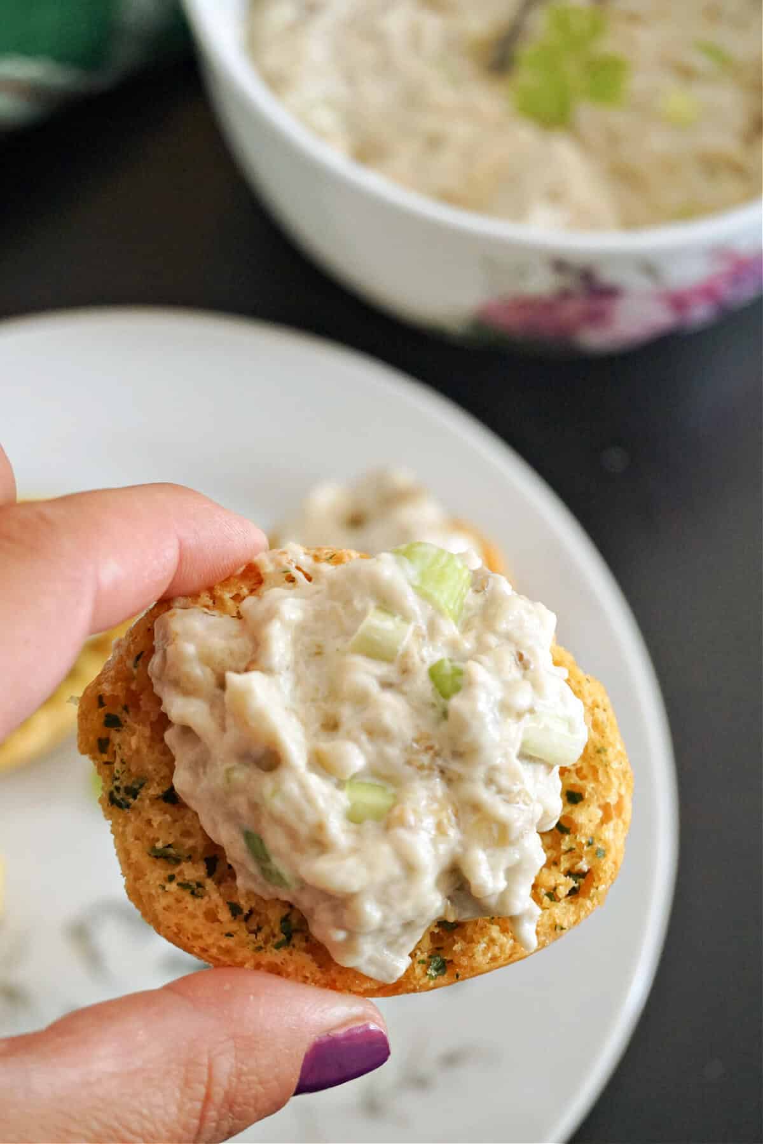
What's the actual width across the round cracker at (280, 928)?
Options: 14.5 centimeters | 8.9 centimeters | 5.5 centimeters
5.5 centimeters
